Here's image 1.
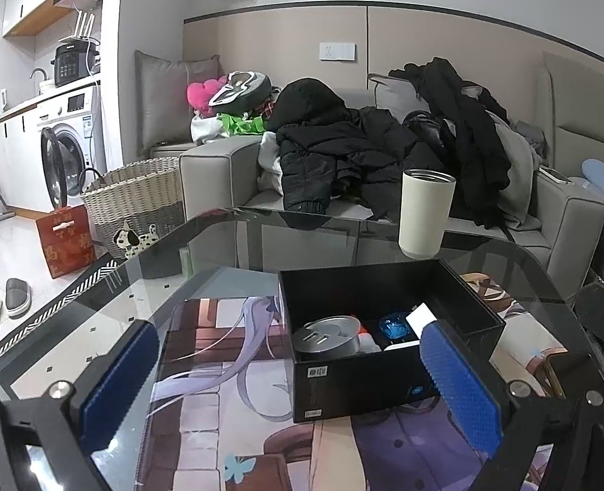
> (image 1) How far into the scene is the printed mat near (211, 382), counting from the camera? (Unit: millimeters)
I'd say 250 millimeters.
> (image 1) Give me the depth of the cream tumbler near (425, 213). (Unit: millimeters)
433 millimeters.
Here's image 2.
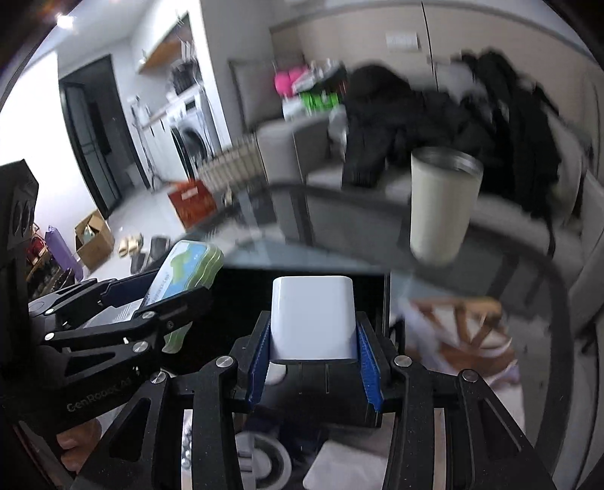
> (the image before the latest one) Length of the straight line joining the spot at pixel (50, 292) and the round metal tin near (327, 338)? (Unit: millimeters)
Approximately 1376 millimeters.
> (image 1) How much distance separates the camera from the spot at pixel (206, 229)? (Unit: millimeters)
The spot at pixel (206, 229) sits about 601 millimeters away.
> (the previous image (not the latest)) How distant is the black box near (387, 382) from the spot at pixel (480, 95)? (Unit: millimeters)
approx 1318 millimeters
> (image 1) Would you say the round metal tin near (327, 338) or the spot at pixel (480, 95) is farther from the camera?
The spot at pixel (480, 95) is further away.
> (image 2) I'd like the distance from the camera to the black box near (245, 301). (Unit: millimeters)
It's about 236 millimeters away.
